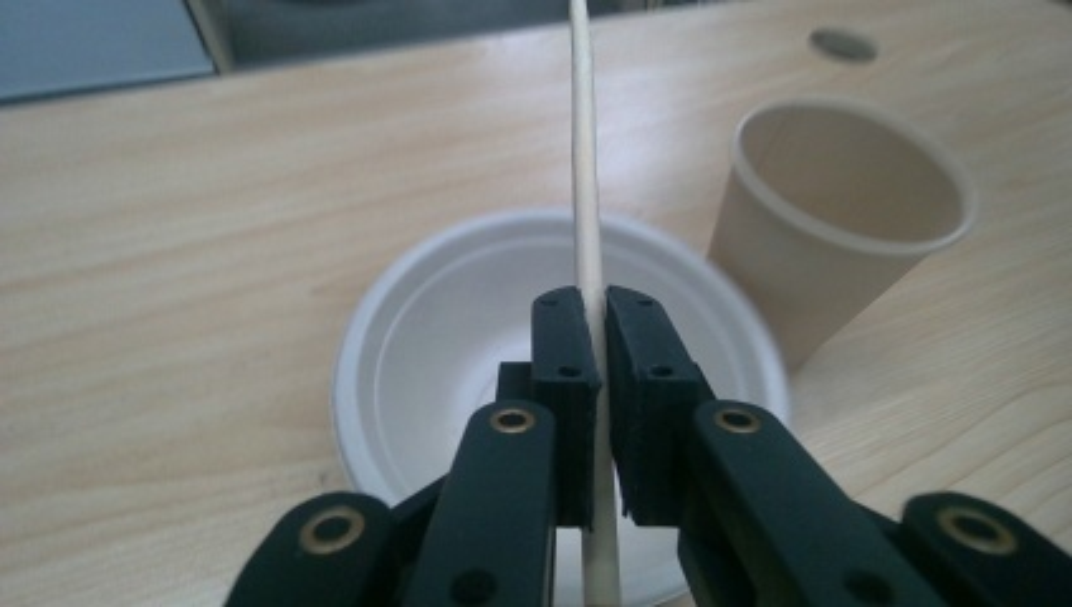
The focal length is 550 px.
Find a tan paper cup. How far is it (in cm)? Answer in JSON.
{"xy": [850, 201], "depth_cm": 20.9}
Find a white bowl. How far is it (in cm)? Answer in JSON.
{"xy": [441, 317], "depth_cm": 19.3}
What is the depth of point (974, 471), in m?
0.201
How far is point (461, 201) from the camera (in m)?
0.271
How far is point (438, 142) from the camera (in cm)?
29.8
